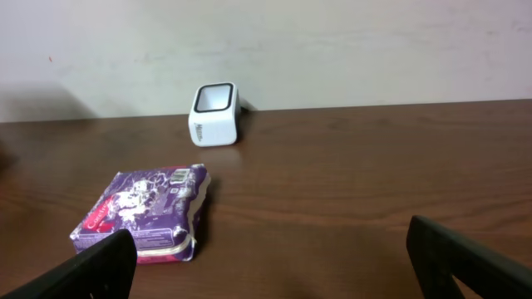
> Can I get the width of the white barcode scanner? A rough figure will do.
Roughly 89 millimetres.
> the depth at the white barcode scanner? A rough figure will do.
Roughly 495 millimetres.
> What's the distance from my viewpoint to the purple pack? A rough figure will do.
Roughly 303 millimetres.
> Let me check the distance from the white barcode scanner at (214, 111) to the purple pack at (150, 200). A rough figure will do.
Roughly 233 millimetres.
